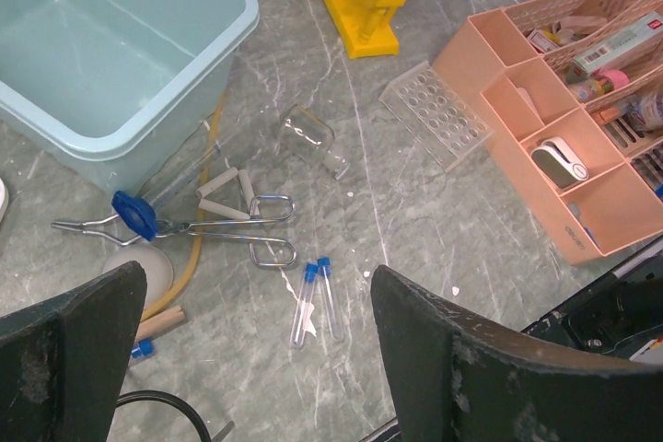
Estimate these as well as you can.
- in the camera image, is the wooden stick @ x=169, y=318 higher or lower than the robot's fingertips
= Lower
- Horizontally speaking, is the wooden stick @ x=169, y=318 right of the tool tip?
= No
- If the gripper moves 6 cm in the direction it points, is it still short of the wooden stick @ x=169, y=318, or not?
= Yes
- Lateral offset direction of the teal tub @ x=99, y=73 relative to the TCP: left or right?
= left
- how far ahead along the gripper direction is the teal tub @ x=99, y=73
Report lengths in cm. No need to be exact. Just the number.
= 33
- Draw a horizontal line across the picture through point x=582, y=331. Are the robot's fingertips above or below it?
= Above
